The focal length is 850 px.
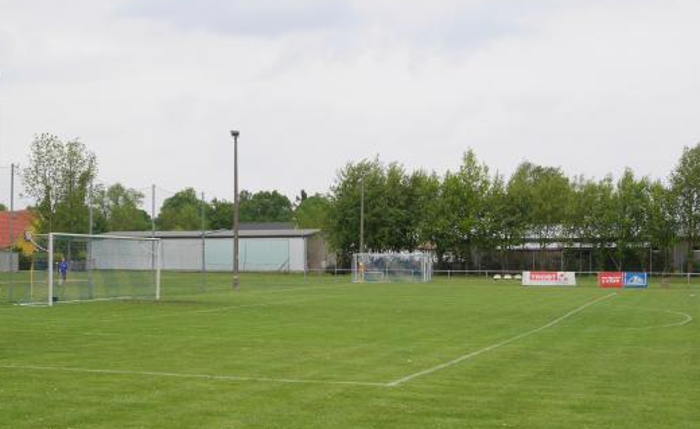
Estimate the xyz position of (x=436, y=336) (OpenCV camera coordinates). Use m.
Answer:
(2.01, 2.84, 19.82)

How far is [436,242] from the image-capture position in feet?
253

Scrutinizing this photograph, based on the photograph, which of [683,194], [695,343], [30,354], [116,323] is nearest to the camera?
[30,354]

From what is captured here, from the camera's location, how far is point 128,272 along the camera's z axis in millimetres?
36306

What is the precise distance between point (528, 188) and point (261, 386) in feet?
219

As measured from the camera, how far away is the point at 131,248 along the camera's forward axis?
38.9 m

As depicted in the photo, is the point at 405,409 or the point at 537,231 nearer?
the point at 405,409

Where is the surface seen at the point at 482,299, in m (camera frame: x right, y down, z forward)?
(5.77, 3.69, 37.30)

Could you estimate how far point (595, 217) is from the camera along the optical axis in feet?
238

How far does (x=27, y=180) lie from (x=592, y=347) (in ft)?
149

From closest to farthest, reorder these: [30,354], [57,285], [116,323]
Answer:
[30,354]
[116,323]
[57,285]

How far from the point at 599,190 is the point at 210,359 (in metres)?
63.5

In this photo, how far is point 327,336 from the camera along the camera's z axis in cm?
1945

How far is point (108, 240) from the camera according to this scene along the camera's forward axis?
3541 centimetres

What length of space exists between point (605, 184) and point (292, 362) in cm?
6430

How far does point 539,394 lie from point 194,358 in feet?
21.0

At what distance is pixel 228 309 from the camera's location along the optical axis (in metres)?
28.4

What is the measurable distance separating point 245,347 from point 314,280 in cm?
4535

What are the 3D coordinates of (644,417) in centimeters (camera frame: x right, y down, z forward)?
(343, 237, 1002)

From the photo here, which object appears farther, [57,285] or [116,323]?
[57,285]

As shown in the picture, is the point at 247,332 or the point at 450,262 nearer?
the point at 247,332

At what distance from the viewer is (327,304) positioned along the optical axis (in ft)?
106

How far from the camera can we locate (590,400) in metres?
11.2
